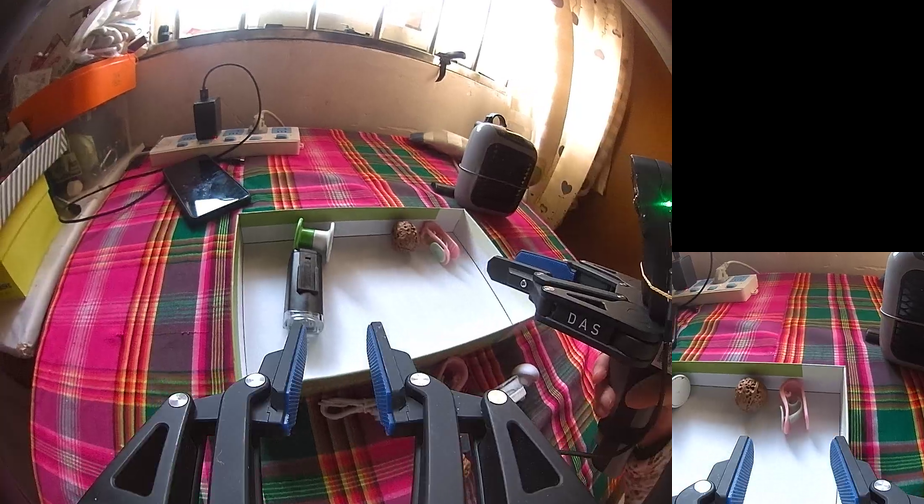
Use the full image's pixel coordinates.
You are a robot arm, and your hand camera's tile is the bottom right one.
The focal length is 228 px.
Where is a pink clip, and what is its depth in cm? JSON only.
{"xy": [793, 409], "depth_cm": 19.3}
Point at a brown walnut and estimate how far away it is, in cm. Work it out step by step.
Position in the image: (751, 394)
Edges: (740, 408), (760, 381)
Apparent span = sqrt((760 - 740)^2 + (408 - 381)^2) = 34 px
Actual span: about 2.9 cm
Depth = focal length * actual span / apparent span = 228 * 2.9 / 34 = 19.4 cm
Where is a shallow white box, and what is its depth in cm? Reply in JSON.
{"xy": [702, 444], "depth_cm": 18.8}
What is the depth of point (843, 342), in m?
0.27
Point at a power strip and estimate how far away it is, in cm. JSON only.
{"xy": [702, 290], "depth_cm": 38.2}
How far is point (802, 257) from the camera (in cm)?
46.1
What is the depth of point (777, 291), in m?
0.40
